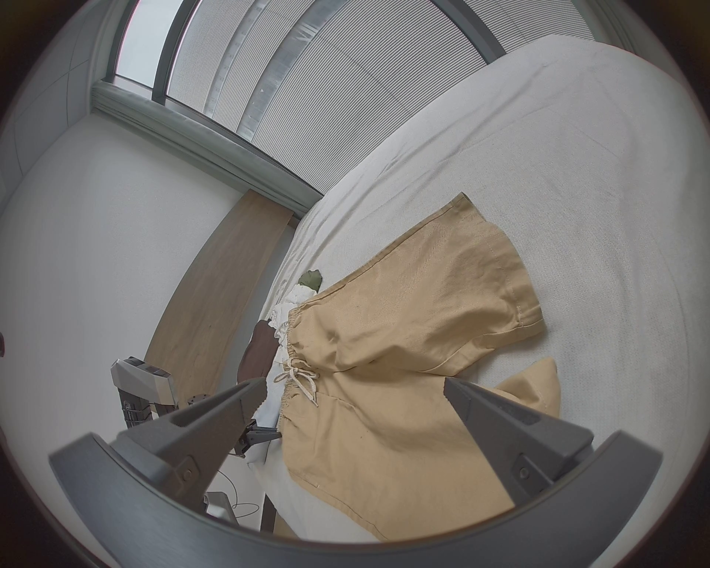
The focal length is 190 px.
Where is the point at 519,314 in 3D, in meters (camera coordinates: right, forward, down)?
(0.140, 0.131, 0.025)

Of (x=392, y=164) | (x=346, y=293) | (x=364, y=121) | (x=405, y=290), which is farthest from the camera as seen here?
(x=364, y=121)

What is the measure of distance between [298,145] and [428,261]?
1.25 metres

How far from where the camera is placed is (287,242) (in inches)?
53.11

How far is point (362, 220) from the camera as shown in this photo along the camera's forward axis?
52.4cm

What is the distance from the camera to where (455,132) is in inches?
14.23

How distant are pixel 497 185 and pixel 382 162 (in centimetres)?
55.0

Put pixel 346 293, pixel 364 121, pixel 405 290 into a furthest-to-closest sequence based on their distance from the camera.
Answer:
pixel 364 121 → pixel 346 293 → pixel 405 290

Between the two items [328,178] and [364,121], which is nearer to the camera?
[364,121]

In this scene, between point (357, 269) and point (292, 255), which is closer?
point (357, 269)

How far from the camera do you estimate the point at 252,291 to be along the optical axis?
1.03 m

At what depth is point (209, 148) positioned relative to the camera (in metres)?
0.89

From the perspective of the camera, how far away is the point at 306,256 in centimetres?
82.5

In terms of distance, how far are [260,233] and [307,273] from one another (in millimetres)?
826

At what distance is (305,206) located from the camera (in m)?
1.33

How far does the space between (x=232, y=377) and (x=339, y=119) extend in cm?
150.6

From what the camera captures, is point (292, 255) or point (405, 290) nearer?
point (405, 290)

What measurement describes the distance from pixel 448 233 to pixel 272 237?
1.22m

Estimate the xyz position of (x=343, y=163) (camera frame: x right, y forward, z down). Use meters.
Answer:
(-0.071, 1.098, -0.776)

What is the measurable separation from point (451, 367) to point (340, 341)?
16.3 centimetres

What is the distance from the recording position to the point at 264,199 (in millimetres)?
1279

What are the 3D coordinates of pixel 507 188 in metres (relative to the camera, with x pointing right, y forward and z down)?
(0.215, 0.207, -0.137)

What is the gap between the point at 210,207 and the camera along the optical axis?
107.0 cm
